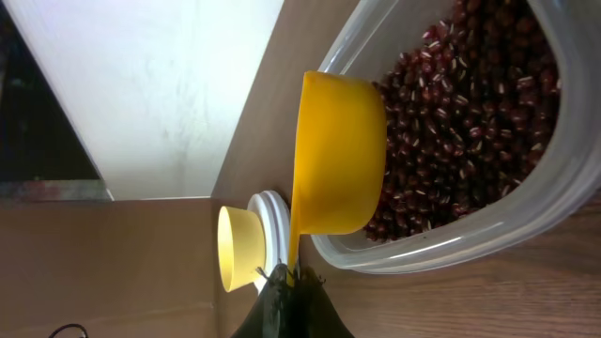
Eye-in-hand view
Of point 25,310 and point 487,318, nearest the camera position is point 487,318.
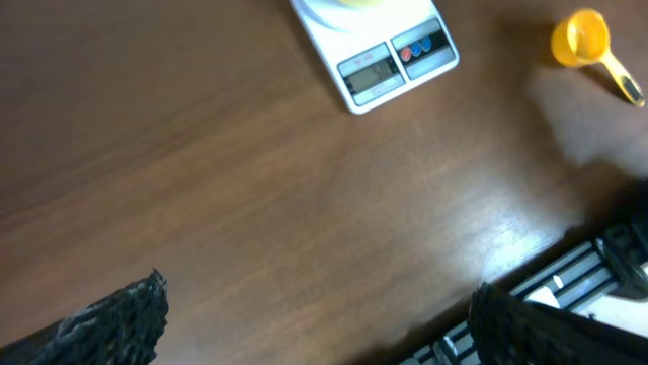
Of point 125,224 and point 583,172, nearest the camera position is point 125,224.
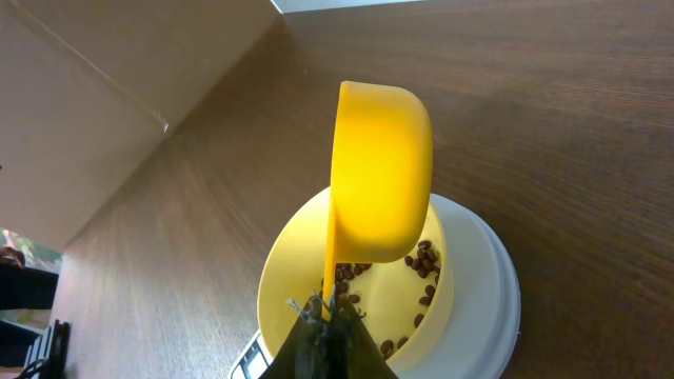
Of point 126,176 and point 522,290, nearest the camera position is point 522,290.
